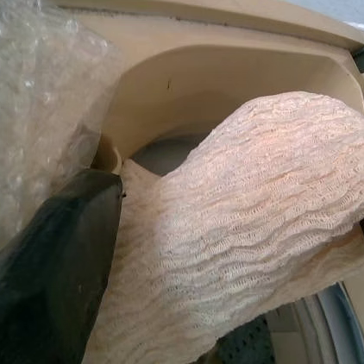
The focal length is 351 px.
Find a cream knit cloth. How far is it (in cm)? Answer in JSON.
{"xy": [284, 209], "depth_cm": 8.2}
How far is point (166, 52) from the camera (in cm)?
14.6
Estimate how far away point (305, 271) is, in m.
0.094
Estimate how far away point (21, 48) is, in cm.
7.8
